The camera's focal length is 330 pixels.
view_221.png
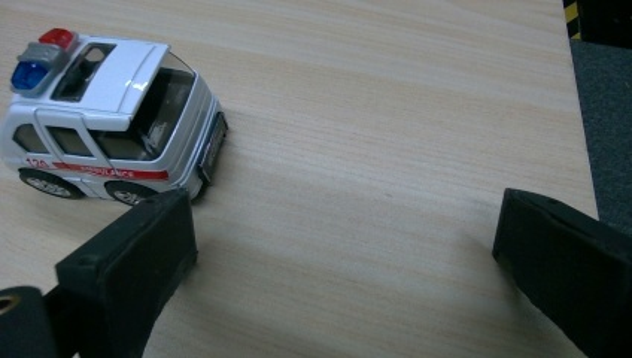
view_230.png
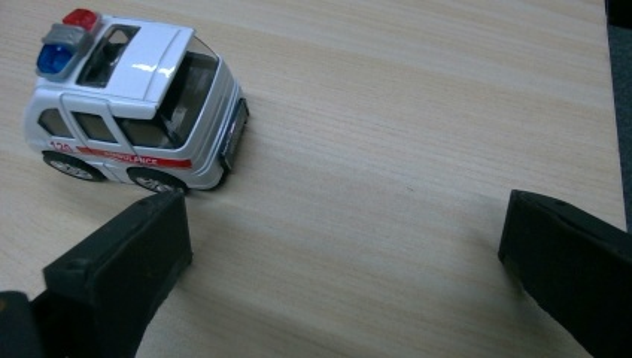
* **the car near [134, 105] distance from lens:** 3 in
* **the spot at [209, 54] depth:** 4 in
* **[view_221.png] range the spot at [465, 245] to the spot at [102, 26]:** 7 in
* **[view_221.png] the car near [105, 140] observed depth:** 3 in
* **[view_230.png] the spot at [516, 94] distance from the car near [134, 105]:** 5 in
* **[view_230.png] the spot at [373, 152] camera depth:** 4 in
